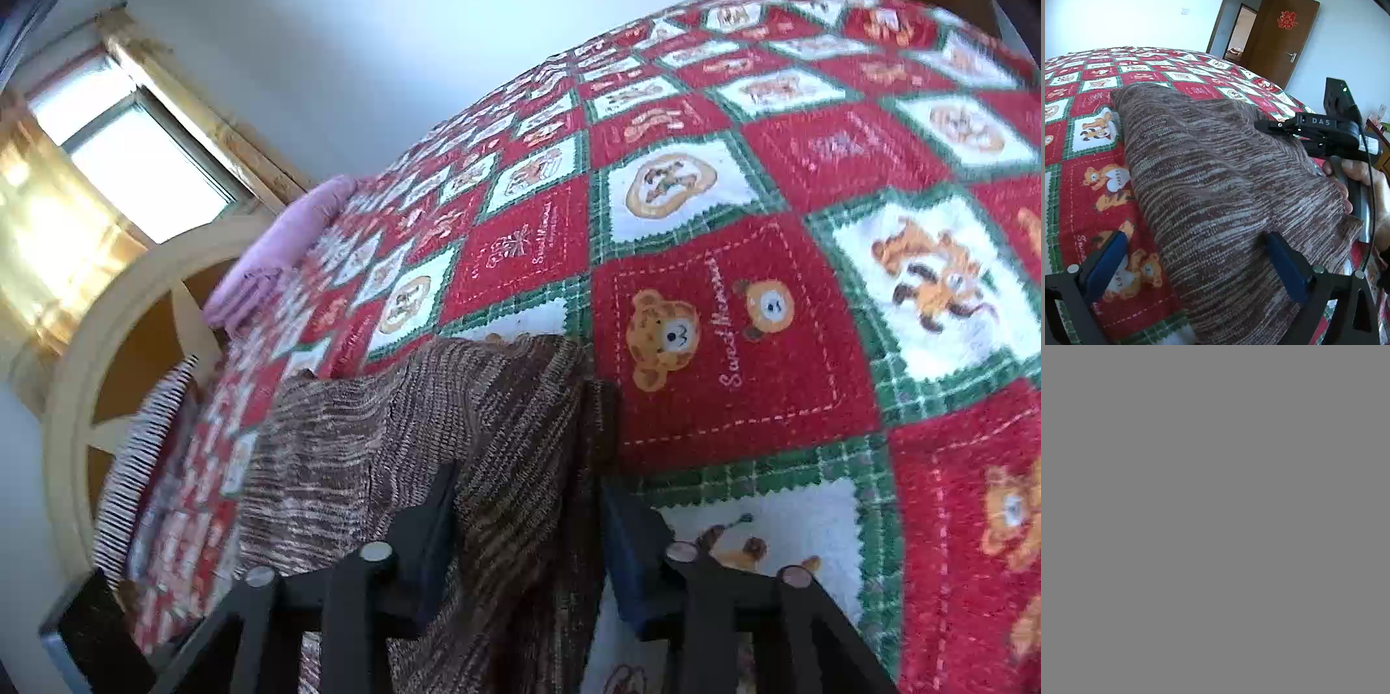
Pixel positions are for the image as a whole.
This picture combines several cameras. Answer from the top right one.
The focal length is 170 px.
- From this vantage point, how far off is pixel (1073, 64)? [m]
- 0.340 metres
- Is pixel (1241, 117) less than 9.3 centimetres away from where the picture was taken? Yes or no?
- no
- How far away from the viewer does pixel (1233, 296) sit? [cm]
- 7.6 centimetres
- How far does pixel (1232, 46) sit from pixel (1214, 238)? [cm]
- 473.7 centimetres
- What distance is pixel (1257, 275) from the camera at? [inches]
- 3.4 inches
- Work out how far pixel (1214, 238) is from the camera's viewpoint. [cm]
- 8.9 centimetres
